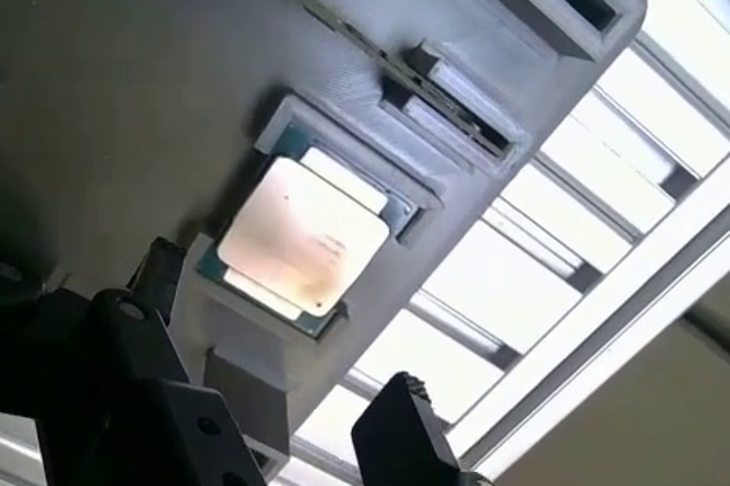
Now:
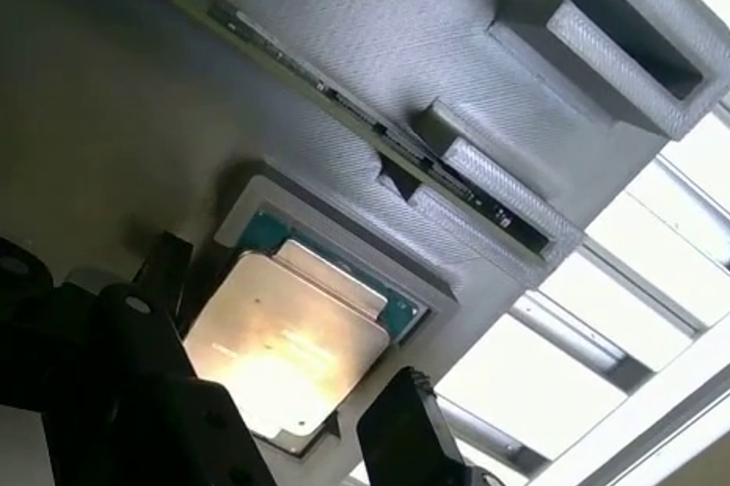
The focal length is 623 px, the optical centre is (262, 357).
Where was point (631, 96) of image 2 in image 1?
[566, 28]
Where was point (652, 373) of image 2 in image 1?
[602, 276]
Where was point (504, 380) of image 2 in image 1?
[482, 280]
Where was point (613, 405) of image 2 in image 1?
[571, 304]
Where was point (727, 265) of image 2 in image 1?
[661, 185]
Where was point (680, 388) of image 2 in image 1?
[625, 288]
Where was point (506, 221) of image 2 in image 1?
[476, 128]
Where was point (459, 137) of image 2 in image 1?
[440, 59]
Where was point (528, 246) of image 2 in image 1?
[494, 153]
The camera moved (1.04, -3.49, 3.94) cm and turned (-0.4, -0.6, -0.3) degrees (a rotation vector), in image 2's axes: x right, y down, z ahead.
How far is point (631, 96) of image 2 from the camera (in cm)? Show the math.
In image 1: (566, 28)
Lens distortion: small
Without the rotation = (566, 28) rotated by (0.4, 0.6, 0.3) degrees = (577, 22)
Shift in y = 22 - 96 = -74 px
Pixels from centre = 22 - 357 = -335 px
Depth = (focal length · move down - pixels from centre · move ahead) / shift = (623 · (-3.49) - (-335) · 3.94) / (-74) = (-2174.27 - (-1319.9)) / (-74) = -854.37 / (-74) = 11.5 cm
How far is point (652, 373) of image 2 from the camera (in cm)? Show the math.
In image 1: (602, 276)
Lens distortion: small
Without the rotation = (602, 276) rotated by (0.4, 0.6, 0.3) degrees = (611, 273)
Shift in y = 273 - 373 = -100 px
Pixels from centre = 273 - 357 = -84 px
Depth = (focal length · move down - pixels from centre · move ahead) / shift = (623 · (-3.49) - (-84) · 3.94) / (-100) = (-2174.27 - (-330.96)) / (-100) = -1843.31 / (-100) = 18.4 cm
